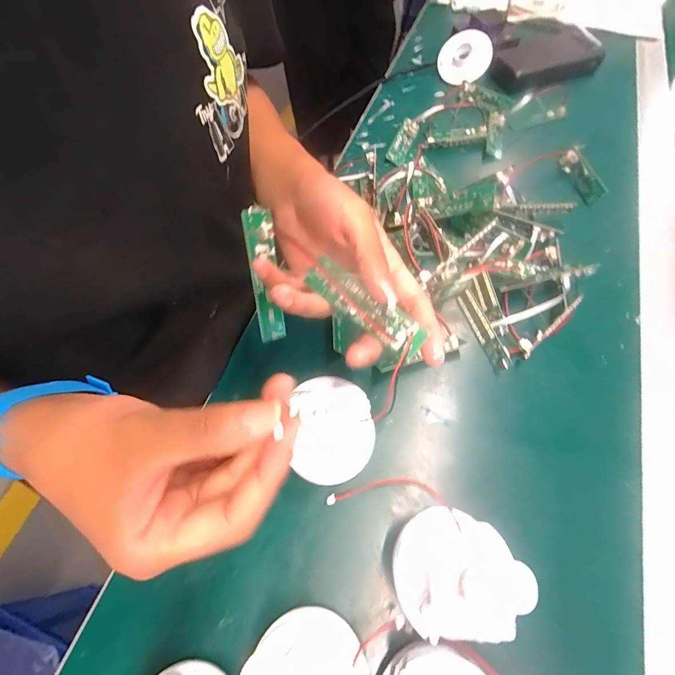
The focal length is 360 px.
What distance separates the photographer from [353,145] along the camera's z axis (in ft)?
1.48

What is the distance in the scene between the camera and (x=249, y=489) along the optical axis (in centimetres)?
14.5

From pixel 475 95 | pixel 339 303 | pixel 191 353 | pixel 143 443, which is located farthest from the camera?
pixel 475 95

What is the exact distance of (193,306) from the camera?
289 millimetres

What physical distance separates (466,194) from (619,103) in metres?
0.33

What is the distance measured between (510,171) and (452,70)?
21.0cm

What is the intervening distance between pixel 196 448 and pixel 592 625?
0.28 m

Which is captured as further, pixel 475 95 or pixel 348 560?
pixel 475 95

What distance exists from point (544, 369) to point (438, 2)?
2.240 feet

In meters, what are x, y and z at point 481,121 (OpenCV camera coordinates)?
(0.179, -0.267, 0.440)

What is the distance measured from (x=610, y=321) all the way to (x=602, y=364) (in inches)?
1.85

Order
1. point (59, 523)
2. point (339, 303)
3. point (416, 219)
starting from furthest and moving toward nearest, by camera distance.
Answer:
point (59, 523) > point (416, 219) > point (339, 303)

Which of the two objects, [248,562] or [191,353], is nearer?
[248,562]

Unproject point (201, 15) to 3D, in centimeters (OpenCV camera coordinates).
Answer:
(-7.3, -17.2, 19.0)

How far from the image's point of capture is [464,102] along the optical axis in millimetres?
459

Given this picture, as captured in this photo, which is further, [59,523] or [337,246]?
[59,523]

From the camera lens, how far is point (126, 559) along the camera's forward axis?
14.1cm

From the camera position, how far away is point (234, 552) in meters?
0.25

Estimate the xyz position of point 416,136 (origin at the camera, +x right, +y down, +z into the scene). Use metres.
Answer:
(0.099, -0.253, 0.448)

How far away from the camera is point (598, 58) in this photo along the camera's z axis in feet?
1.57

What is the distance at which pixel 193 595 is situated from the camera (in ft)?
0.78

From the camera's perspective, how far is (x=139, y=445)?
0.464 feet

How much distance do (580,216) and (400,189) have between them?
197mm
